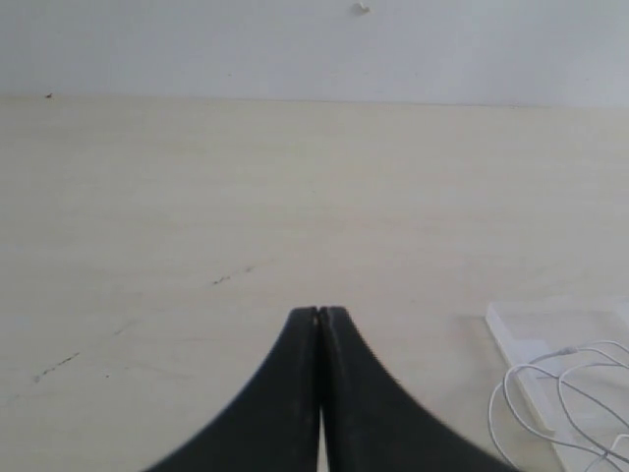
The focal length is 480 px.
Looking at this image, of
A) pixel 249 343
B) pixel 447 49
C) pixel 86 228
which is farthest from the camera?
pixel 447 49

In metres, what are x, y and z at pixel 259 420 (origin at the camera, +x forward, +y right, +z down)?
(0.071, -0.008, 0.030)

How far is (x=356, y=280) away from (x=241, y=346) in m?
0.108

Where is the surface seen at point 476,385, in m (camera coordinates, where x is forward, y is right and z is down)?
(0.313, 0.105, 0.110)

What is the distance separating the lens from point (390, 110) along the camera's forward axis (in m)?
0.665

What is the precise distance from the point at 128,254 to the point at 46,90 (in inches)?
14.36

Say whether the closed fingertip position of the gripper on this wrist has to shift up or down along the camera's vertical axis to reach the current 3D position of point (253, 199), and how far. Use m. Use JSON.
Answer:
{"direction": "up", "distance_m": 0.046}

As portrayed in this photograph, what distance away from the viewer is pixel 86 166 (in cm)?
49.7

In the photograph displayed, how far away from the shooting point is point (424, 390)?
12.09 inches

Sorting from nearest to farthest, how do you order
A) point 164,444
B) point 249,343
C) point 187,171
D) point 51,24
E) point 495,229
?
point 164,444 < point 249,343 < point 495,229 < point 187,171 < point 51,24

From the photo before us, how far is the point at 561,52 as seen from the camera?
66.3cm

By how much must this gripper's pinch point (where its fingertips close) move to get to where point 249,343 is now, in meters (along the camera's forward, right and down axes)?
(0.208, -0.045, 0.056)

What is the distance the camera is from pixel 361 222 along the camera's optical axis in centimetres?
44.9

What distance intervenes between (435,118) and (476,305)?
1.139ft

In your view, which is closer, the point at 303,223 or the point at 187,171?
the point at 303,223

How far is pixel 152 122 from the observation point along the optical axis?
0.588m

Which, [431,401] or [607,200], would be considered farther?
[607,200]

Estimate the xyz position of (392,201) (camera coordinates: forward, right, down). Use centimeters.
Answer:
(48.2, 8.0, -1.3)

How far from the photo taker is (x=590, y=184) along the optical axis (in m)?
0.534

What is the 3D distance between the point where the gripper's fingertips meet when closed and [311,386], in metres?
0.037

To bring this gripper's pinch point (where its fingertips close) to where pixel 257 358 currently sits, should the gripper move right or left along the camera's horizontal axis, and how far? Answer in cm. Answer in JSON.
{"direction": "left", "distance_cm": 3.7}

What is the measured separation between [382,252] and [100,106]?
41.8 cm

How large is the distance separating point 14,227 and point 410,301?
33.2 centimetres

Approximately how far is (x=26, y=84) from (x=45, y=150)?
0.172m

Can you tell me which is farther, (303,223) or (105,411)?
(303,223)

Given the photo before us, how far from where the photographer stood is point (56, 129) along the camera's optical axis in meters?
0.558

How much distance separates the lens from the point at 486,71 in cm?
67.1
